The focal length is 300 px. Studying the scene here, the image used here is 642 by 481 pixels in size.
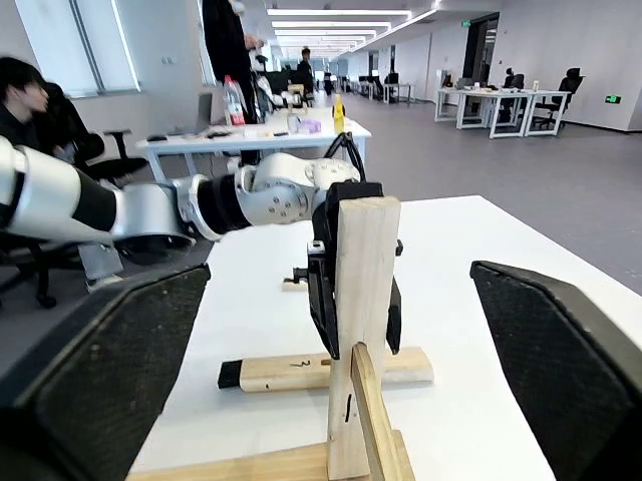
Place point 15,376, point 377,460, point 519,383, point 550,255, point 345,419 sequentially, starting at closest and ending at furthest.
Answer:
1. point 15,376
2. point 519,383
3. point 377,460
4. point 345,419
5. point 550,255

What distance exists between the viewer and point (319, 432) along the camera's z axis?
30.3cm

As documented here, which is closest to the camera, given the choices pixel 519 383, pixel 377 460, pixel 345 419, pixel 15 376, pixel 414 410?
pixel 15 376

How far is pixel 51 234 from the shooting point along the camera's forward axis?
0.25 meters

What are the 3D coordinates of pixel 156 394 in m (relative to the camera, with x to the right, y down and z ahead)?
(-0.042, 0.033, 0.073)

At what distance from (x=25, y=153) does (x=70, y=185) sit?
0.113 feet

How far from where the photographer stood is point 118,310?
0.203 ft

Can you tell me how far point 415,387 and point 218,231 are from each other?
0.27m

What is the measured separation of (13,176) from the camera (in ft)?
0.72

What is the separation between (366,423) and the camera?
0.16 metres

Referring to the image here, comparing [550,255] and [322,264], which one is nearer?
[322,264]

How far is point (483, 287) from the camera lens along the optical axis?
0.09m

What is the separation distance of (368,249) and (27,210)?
0.843 feet

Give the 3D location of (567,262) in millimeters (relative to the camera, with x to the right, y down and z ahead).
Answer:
(413, 13, 540)

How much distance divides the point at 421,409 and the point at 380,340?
0.549 feet

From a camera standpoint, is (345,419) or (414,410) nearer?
(345,419)

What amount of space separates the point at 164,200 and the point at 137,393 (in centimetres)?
27.5

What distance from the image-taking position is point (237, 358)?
384mm

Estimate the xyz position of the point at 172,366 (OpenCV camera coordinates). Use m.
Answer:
(-0.041, 0.029, 0.078)

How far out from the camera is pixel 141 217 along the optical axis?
284 mm

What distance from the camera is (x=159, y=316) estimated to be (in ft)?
0.24

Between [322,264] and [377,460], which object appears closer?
[377,460]

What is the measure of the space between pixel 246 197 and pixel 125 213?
11.2cm
